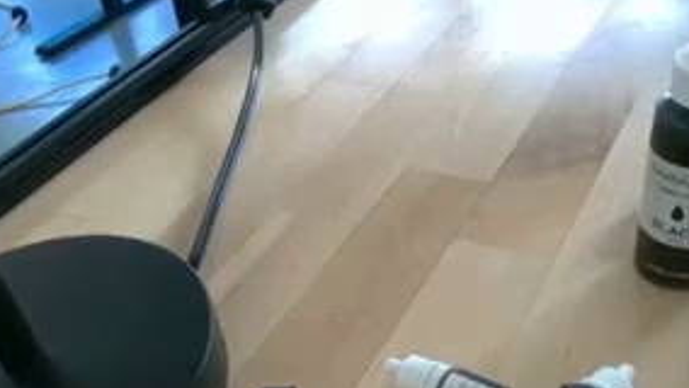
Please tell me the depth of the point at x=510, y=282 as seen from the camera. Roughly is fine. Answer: It's roughly 0.34 m from the lens.
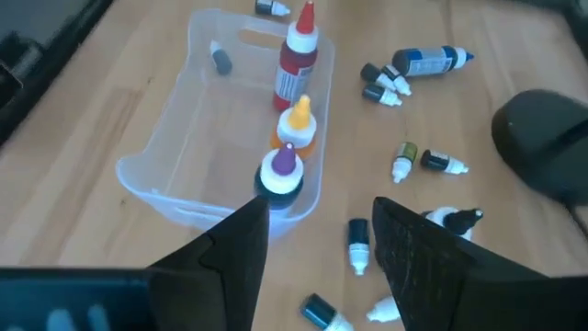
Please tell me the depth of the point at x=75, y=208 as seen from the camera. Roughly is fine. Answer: It's roughly 0.26 m from the lens.
